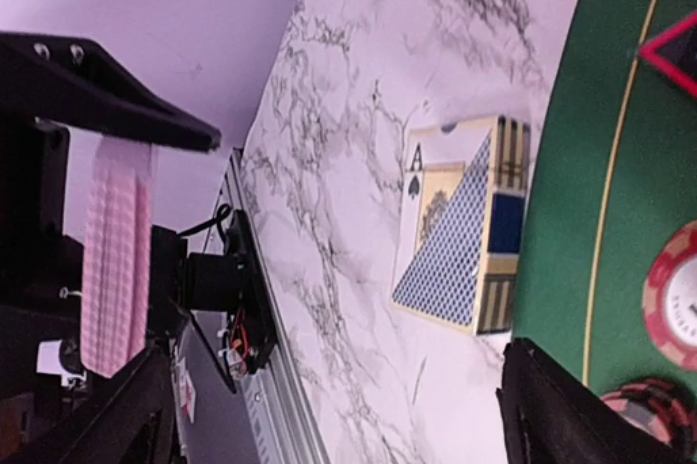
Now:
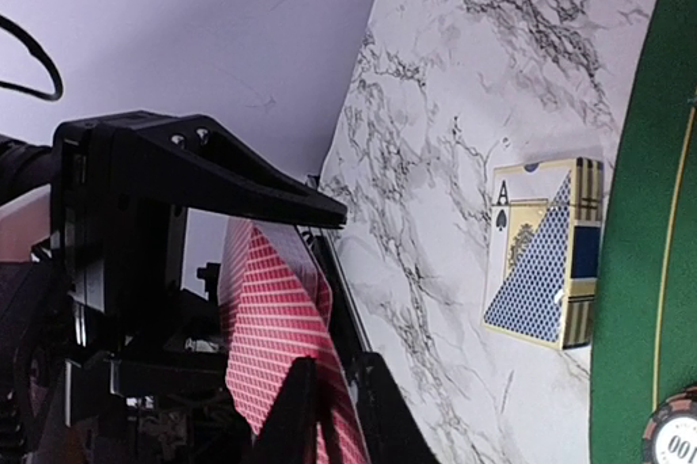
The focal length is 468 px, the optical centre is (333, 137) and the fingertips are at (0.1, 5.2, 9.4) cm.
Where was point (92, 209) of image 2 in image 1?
out of view
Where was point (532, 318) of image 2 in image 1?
[443, 297]
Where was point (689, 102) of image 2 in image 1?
[630, 55]
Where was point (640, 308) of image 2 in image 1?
[569, 290]
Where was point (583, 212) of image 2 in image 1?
[504, 178]
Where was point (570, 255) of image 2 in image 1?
[487, 226]
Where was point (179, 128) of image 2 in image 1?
[48, 41]
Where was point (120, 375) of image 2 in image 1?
out of view
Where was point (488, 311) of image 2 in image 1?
[397, 289]
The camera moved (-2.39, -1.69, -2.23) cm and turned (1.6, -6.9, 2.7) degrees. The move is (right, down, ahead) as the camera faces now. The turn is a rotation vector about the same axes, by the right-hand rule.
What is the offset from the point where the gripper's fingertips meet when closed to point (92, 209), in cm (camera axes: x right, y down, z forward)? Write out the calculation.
Match in image 1: out of view, so can't triangulate
Estimated depth ≈ 14.1 cm
Right of the camera ≈ -8.0 cm
Down from the camera ≈ 2.4 cm
From the fingertips = (right, down, depth) - fingertips = (-8.0, 2.4, 14.1) - (0.1, 5.2, 9.4) = (-8.1, -2.8, 4.7) cm
Would the fingertips close on that exact spot? no
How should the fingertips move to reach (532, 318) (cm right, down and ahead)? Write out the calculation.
Match in image 1: (443, 297)
Lens distortion: too large to triangulate
Estimated depth ≈ 20.3 cm
Right of the camera ≈ 9.7 cm
Down from the camera ≈ 8.8 cm
From the fingertips = (right, down, depth) - fingertips = (9.7, 8.8, 20.3) - (0.1, 5.2, 9.4) = (9.6, 3.6, 10.9) cm
Would the fingertips close on that exact spot? no
